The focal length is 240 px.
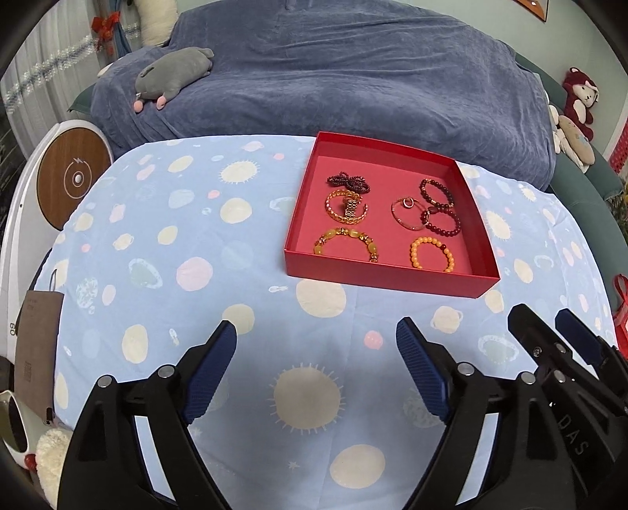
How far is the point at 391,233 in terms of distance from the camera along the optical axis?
0.304m

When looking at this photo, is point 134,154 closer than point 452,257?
No

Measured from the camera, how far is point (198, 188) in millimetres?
346

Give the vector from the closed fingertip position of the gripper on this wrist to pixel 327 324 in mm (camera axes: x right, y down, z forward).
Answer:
(14, 35, 105)

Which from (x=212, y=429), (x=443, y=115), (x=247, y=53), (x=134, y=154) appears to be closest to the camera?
(x=212, y=429)

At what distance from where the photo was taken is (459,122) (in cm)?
72.0

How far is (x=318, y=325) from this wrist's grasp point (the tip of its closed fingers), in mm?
110

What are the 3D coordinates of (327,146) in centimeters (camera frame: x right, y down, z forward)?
(2.3, -18.2, 37.4)

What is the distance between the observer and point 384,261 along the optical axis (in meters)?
0.278

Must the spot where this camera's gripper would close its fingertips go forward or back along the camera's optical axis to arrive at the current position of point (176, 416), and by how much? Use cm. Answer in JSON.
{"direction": "back", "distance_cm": 8.0}

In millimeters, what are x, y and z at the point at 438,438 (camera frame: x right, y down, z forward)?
(123, 182, 164)

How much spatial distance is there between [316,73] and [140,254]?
100.5cm

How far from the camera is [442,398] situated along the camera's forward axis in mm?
62

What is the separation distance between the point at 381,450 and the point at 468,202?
13.26 inches

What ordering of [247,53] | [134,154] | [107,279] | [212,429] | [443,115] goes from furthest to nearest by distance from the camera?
1. [247,53]
2. [443,115]
3. [134,154]
4. [107,279]
5. [212,429]

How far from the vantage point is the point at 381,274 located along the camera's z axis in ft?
0.765

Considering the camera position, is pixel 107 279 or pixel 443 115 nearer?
pixel 107 279

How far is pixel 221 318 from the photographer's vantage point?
9.16 inches

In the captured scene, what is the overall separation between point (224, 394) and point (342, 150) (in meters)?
0.384

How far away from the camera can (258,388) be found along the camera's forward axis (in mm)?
195

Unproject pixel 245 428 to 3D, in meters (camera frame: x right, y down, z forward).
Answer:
(-0.062, 0.159, 0.172)

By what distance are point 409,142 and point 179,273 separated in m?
0.851

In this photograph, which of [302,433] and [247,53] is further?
[247,53]

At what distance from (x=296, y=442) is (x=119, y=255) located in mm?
331

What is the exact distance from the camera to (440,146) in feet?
2.516

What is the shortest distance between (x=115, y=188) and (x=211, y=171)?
22.5 centimetres

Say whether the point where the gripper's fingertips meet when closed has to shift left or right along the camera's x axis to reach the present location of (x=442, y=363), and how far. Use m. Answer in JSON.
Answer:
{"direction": "right", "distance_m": 0.048}
